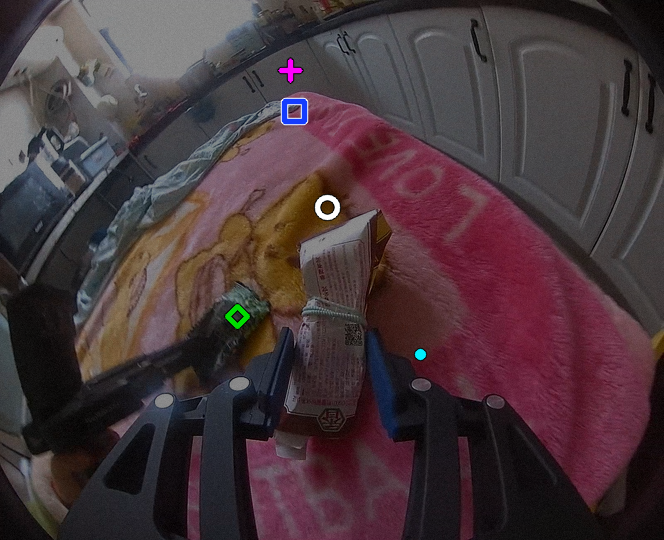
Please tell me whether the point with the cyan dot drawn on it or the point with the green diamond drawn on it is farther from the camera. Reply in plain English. Depth comparison of the point with the cyan dot drawn on it and the point with the green diamond drawn on it: the farther is the point with the green diamond drawn on it.
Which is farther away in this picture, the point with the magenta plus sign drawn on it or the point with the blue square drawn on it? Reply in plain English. Measured from the camera, the farther of the point with the magenta plus sign drawn on it and the point with the blue square drawn on it is the point with the magenta plus sign drawn on it.
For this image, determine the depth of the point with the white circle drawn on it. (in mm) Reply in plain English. The depth at the point with the white circle drawn on it is 208 millimeters.
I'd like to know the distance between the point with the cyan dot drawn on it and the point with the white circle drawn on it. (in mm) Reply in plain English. In the real scene, the point with the cyan dot drawn on it and the point with the white circle drawn on it are separated by 139 millimeters, point to point.
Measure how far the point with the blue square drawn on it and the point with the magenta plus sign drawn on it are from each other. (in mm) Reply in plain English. Measured point to point, the point with the blue square drawn on it and the point with the magenta plus sign drawn on it are 1205 millimeters apart.
